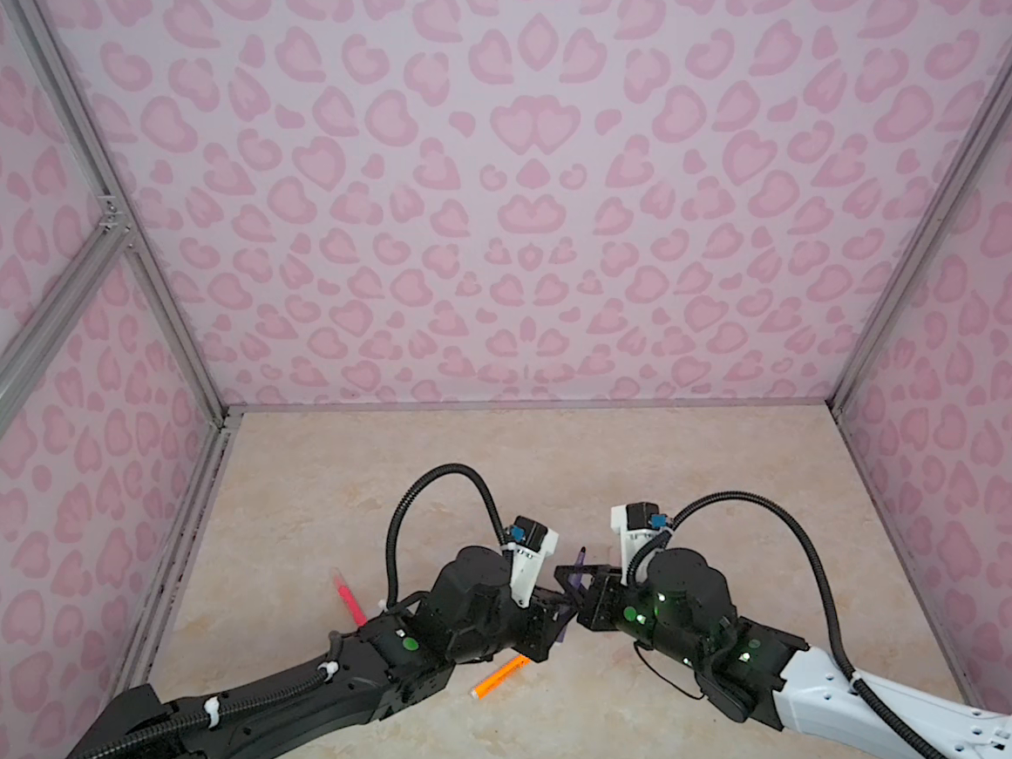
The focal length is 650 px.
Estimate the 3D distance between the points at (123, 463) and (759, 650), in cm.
91.9
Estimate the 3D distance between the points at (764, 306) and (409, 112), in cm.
65.1
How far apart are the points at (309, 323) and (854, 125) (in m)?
0.87
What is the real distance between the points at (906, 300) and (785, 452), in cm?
30.8
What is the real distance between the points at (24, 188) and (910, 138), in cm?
114.5
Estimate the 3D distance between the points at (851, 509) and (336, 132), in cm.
98.6
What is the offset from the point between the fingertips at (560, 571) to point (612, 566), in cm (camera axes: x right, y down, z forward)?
5.0, -1.7, -7.5
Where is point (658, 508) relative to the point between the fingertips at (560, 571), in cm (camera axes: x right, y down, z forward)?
10.4, -8.1, -6.4
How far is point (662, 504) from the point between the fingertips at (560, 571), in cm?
15.4
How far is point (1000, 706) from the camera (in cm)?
89.0
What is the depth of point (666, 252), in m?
1.03
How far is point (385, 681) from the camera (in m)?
0.56
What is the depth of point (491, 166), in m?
0.93
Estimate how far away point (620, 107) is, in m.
0.88
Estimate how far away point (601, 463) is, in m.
1.15
